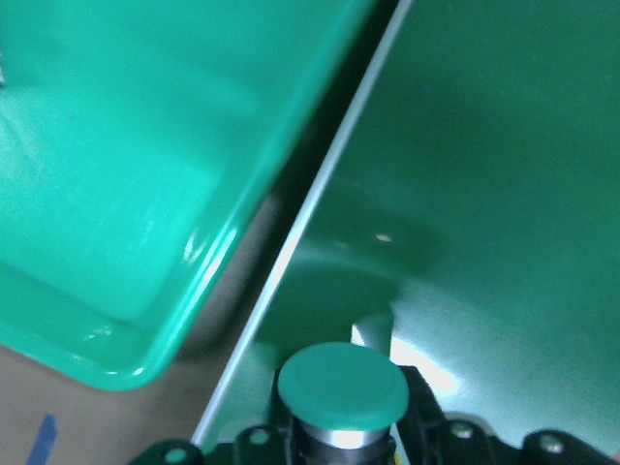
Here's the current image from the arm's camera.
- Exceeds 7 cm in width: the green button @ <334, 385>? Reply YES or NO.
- NO
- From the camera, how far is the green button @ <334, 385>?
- 12.4 cm
